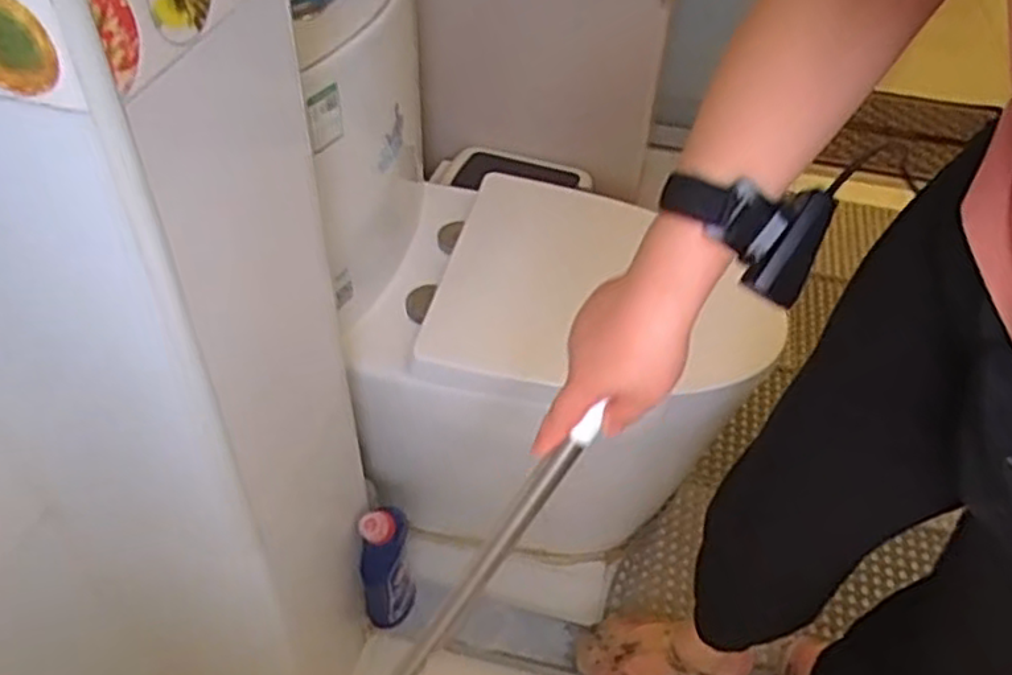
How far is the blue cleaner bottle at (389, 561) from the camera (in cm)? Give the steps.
Opposite edges: (376, 507), (393, 629)
Physical size ≈ 16.6 cm
Apparent size = √((393 - 376)² + (629 - 507)²) = 123 px
Focal length ≈ 820 px
Depth = focal length · physical size / apparent size = 820 · 16.6 / 123 = 110.7 cm
